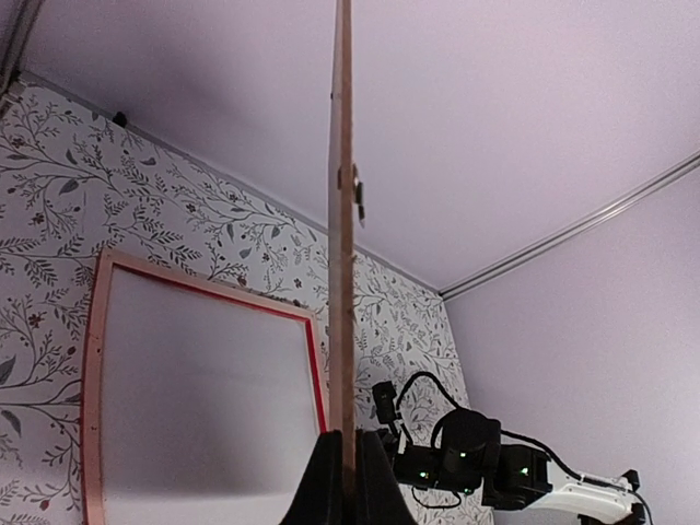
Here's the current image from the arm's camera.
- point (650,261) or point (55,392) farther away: Point (650,261).
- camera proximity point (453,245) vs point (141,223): Point (141,223).
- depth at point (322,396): 0.53 m.
